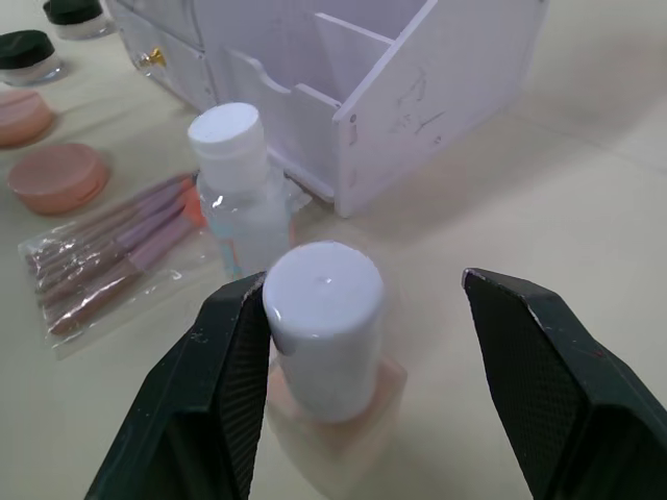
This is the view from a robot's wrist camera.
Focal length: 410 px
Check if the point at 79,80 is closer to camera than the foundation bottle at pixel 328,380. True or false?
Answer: False.
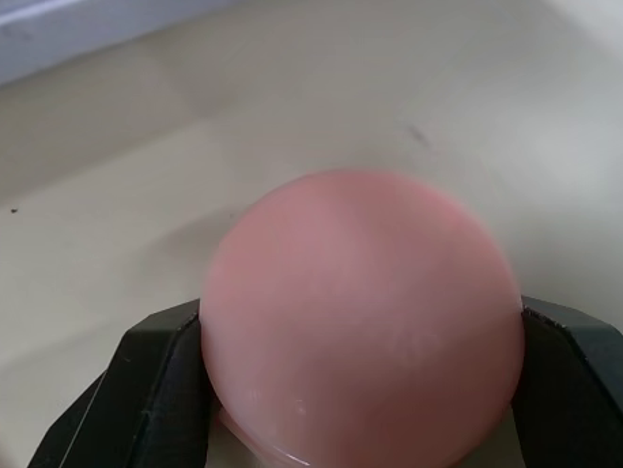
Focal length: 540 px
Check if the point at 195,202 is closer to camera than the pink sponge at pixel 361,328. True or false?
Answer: False.
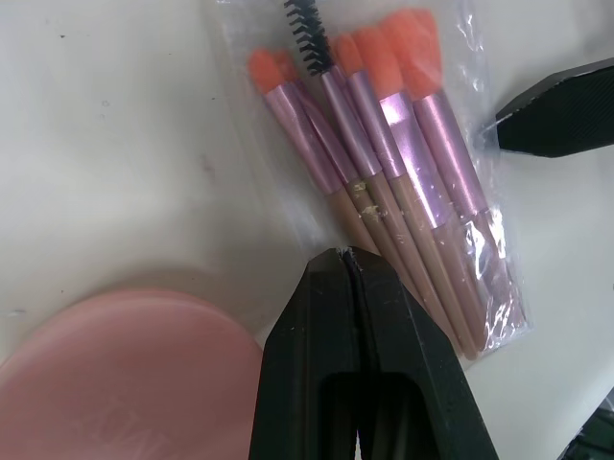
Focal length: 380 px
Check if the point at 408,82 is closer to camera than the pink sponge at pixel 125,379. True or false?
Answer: False.
